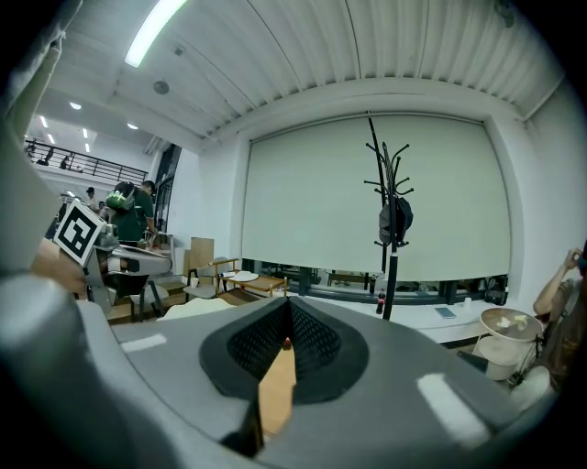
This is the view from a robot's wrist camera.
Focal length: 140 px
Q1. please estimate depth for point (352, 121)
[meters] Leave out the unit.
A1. 1.40

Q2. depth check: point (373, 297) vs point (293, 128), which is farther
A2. point (293, 128)

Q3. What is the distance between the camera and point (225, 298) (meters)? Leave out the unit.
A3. 1.21

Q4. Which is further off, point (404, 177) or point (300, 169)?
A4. point (300, 169)

